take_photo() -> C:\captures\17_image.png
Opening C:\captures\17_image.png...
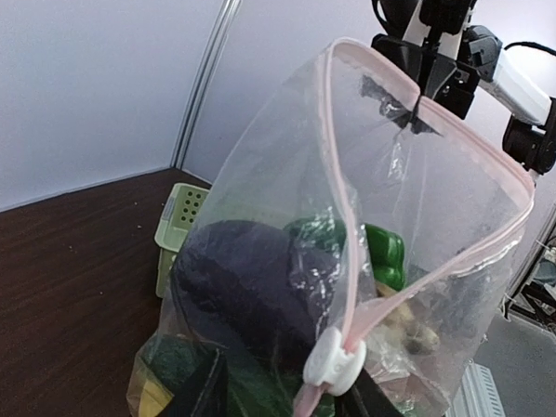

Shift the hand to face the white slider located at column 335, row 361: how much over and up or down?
1.3 centimeters right, 2.4 centimeters up

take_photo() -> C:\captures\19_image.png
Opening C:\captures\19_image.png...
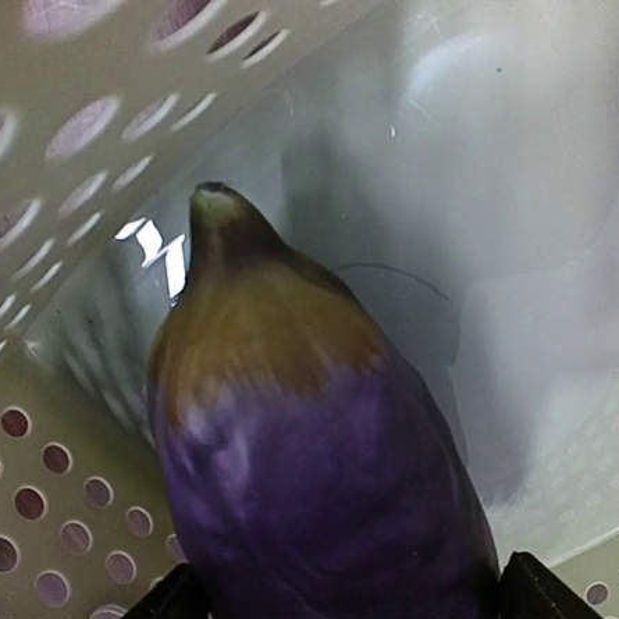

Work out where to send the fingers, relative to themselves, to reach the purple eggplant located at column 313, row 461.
0.6 centimeters left, 4.3 centimeters up, 1.0 centimeters back

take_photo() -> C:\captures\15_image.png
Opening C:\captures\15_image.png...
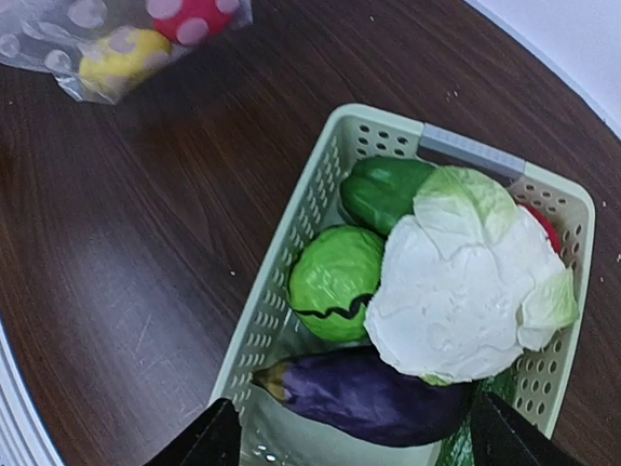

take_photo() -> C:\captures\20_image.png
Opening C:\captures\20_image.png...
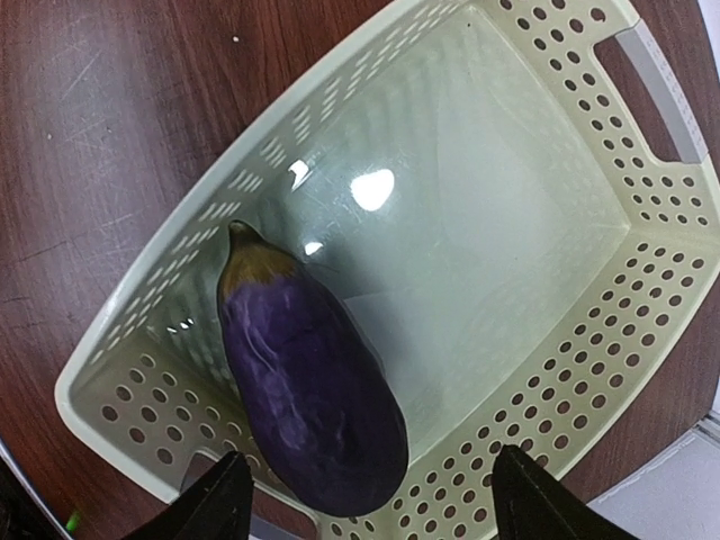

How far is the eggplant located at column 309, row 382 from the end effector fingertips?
about 6.1 centimeters

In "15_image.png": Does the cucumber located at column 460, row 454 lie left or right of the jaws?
right

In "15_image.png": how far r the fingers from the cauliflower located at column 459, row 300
about 10.2 centimeters

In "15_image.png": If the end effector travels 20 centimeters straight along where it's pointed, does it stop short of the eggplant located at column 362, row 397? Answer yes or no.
no

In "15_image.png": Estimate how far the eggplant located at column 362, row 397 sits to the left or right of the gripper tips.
0.5 centimeters right

